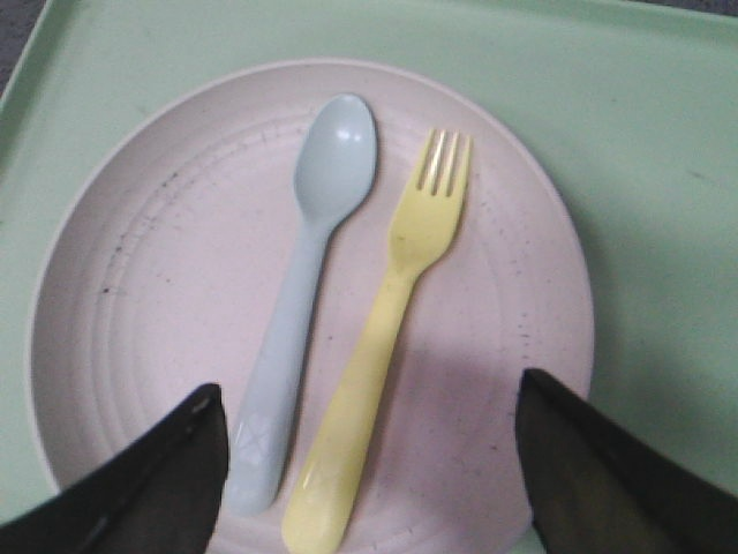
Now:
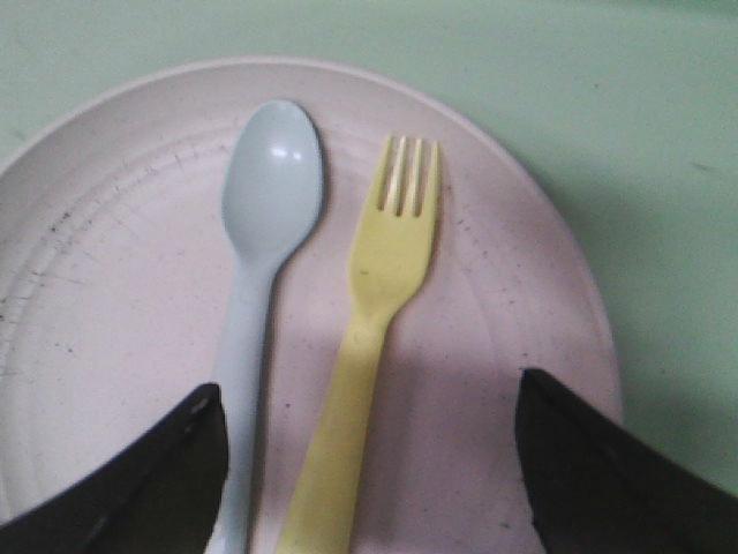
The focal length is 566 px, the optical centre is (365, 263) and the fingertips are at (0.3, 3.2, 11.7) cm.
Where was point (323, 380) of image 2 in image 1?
[358, 321]
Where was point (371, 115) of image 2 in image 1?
[420, 112]
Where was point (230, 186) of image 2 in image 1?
[302, 161]
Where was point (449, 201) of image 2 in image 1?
[476, 186]
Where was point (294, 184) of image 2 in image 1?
[353, 163]
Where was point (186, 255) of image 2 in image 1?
[263, 213]
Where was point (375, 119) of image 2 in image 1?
[423, 115]
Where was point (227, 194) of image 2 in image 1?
[300, 167]
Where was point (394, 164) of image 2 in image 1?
[434, 153]
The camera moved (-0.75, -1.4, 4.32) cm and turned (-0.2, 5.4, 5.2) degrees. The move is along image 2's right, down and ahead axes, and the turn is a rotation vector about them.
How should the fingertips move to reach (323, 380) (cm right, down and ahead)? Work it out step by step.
Same point in image 1: (358, 321)
Lens distortion: small
With the camera's turn undone = (358, 321) rotated by (0.2, -5.4, -5.2) degrees = (310, 322)
Shift in y = 322 - 380 = -58 px
Pixels from centre = 322 - 263 = 59 px
Depth = (focal length · move down - pixels from centre · move ahead) / shift = (566 · (-1.4) - 59 · 4.32) / (-58) = (-792.4 - 254.88) / (-58) = -1047.28 / (-58) = 18.1 cm
Right of the camera = (x - centre x) · depth / focal length = (323 - 365) · 18.1 / 566 = -1.3 cm
Down from the camera = (y - centre y) · depth / focal length = (380 - 263) · 18.1 / 566 = 3.7 cm
Offset = (right, down, depth) - fingertips = (-1.3, 3.7, 18.1) - (0.3, 3.2, 11.7) = (-1.6, 0.5, 6.4) cm
Would closing now pinch that exact spot? no
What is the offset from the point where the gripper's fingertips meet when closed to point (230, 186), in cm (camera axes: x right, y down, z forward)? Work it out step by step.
Same point in image 1: (302, 161)
Lens distortion: small
With the camera's turn undone = (302, 161) rotated by (0.2, -5.4, -5.2) degrees = (238, 166)
Shift in y = 166 - 186 = -20 px
Pixels from centre = 166 - 263 = -97 px
Depth = (focal length · move down - pixels from centre · move ahead) / shift = (566 · (-1.4) - (-97) · 4.32) / (-20) = (-792.4 - (-419.04)) / (-20) = -373.36 / (-20) = 18.7 cm
Right of the camera = (x - centre x) · depth / focal length = (230 - 365) · 18.7 / 566 = -4.5 cm
Down from the camera = (y - centre y) · depth / focal length = (186 - 263) · 18.7 / 566 = -2.5 cm
Offset = (right, down, depth) - fingertips = (-4.5, -2.5, 18.7) - (0.3, 3.2, 11.7) = (-4.8, -5.7, 7.0) cm
Would closing now pinch that exact spot? no
